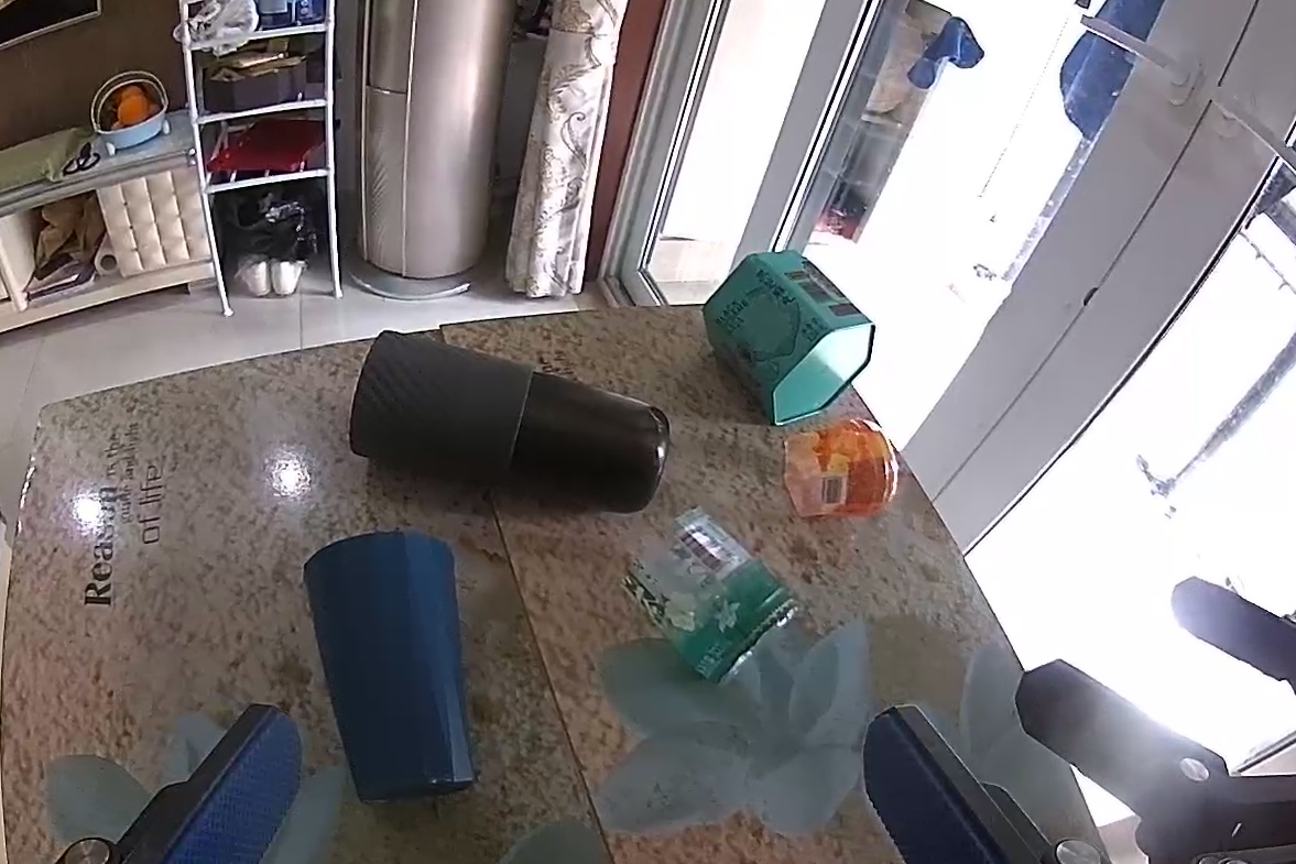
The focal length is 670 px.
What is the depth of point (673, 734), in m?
0.393
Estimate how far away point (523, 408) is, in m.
0.399
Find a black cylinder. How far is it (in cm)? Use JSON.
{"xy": [432, 409], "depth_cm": 39.5}
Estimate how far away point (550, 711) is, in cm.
38.7
